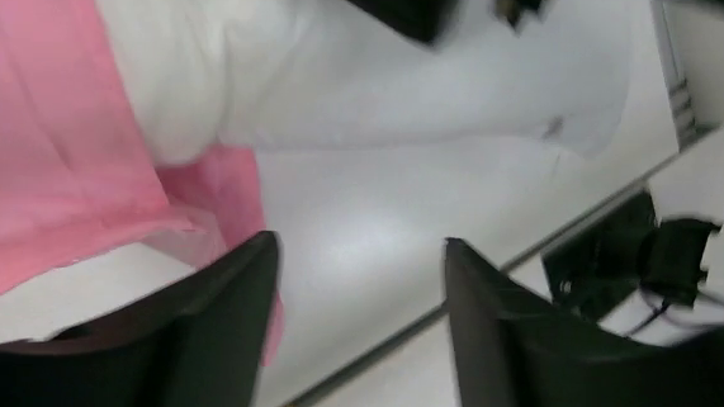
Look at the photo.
quick check: the pink cloth located at (x=66, y=184) left or right of the tool tip
Reply in plain English.
Answer:
That's left.
Tell me the along-axis distance from the gripper's tips to the pink cloth located at (x=66, y=184). Reply in plain English.
Answer:
0.064 m from the fingertips.
